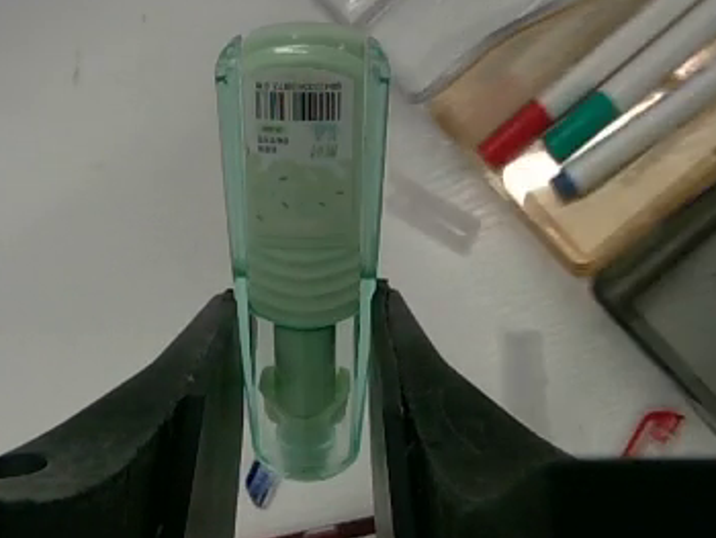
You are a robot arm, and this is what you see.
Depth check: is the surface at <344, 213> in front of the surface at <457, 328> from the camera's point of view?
Yes.
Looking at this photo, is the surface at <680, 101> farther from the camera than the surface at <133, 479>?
Yes.
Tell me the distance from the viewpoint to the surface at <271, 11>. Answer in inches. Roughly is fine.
15in.
